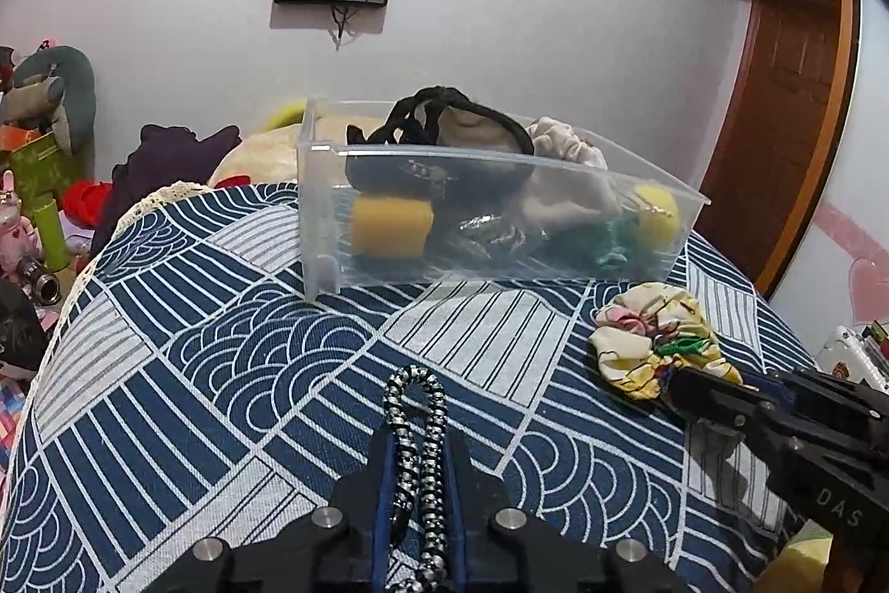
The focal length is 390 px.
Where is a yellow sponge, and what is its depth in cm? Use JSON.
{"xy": [391, 227], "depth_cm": 16.9}
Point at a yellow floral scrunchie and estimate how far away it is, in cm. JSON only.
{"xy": [642, 341], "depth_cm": 15.1}
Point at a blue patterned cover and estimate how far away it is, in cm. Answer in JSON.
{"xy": [197, 379], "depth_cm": 14.1}
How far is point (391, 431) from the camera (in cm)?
12.0
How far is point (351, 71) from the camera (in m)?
1.173
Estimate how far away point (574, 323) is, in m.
0.193
